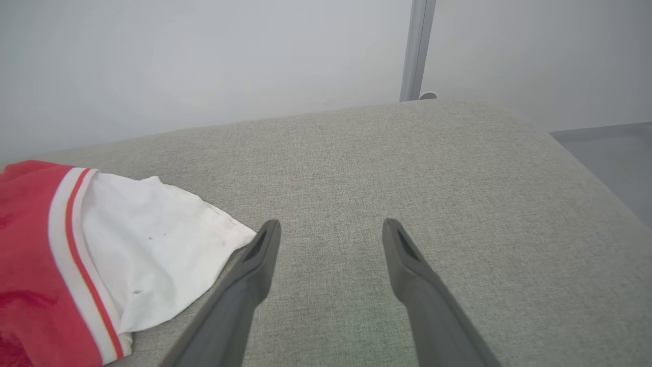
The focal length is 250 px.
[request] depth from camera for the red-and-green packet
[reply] I can't tell, because I don't see any red-and-green packet.
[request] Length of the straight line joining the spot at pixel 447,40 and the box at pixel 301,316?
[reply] I can't see the box here.
[request] Ranking the spot at pixel 415,143 and the spot at pixel 100,233 by distance from the camera, which comes out farther?
[reply] the spot at pixel 415,143
[request] dist the spot at pixel 158,341 to the spot at pixel 568,32?
[reply] 0.819 m
